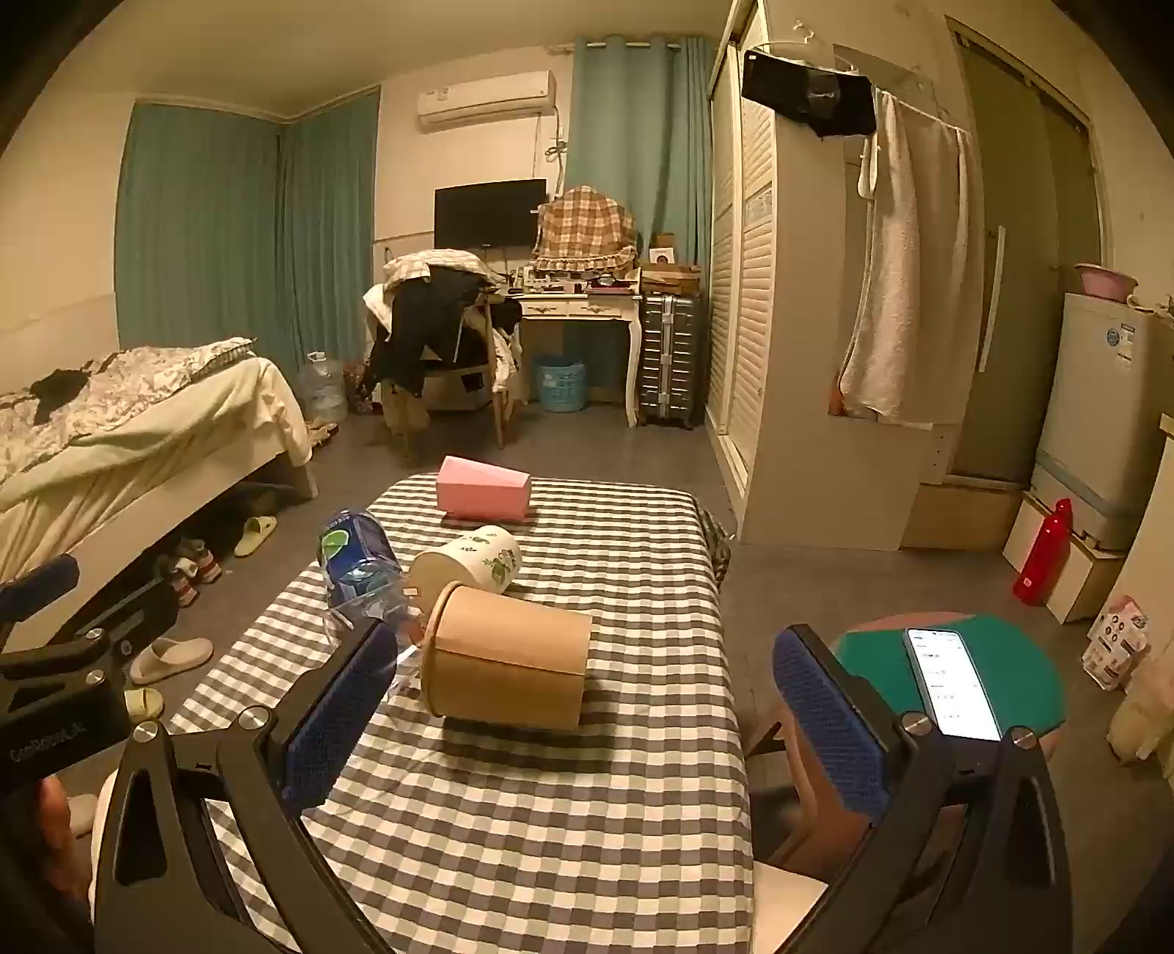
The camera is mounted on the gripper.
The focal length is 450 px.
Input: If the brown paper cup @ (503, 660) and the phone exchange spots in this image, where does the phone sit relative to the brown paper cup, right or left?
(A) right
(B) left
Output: (B) left
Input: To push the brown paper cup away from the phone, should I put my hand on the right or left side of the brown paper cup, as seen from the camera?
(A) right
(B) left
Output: (A) right
